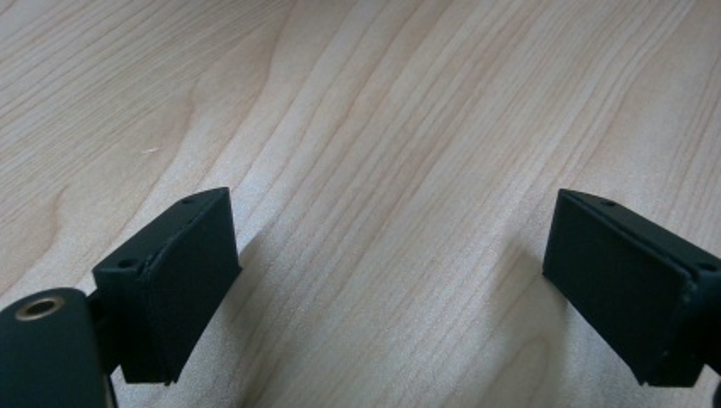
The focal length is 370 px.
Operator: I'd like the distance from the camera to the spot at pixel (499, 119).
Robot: Around 121 mm.
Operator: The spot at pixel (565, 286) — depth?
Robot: Around 88 mm.
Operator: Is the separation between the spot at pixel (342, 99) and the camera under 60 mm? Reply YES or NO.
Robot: NO.
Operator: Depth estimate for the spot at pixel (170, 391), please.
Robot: Around 87 mm.
